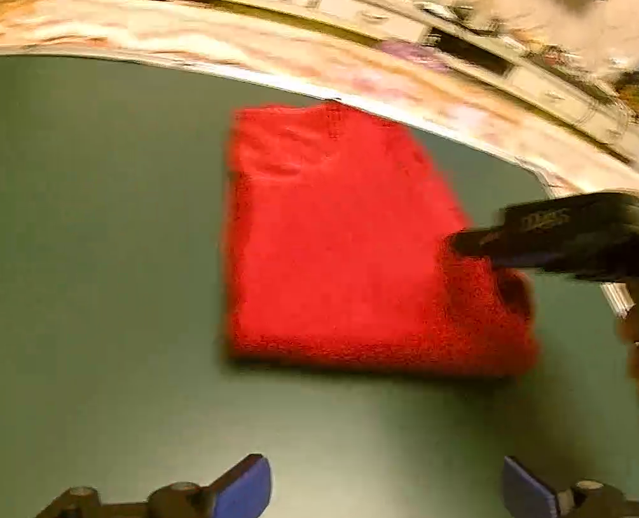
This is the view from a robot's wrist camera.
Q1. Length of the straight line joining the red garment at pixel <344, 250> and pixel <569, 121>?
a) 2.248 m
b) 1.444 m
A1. a

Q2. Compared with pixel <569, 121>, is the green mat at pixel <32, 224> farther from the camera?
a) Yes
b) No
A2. b

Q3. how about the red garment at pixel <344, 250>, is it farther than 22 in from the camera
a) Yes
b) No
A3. b

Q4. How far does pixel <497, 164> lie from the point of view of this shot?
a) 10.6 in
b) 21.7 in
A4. b

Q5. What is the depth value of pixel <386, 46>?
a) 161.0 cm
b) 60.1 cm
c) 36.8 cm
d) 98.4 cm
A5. a

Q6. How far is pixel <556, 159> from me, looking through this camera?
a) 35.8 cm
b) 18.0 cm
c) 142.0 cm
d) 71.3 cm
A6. d

